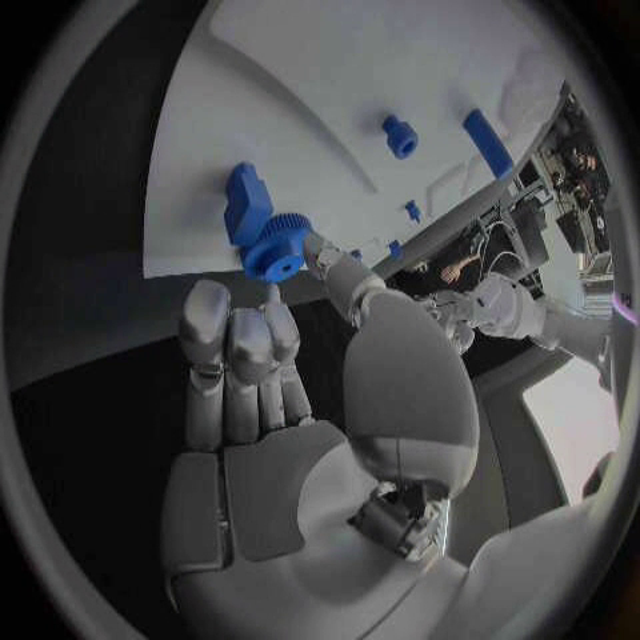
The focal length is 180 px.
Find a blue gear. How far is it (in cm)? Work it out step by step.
Pixel: (276, 256)
Edges: (254, 278), (307, 219)
Size in the image = √((307 − 254)² + (278 − 219)²) = 79 px
True size ≈ 5.5 cm
Depth = focal length × true size / size in the image = 180 × 5.5 / 79 = 12.5 cm
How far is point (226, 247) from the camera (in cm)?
11.2
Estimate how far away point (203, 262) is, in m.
0.111
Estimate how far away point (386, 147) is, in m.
0.079
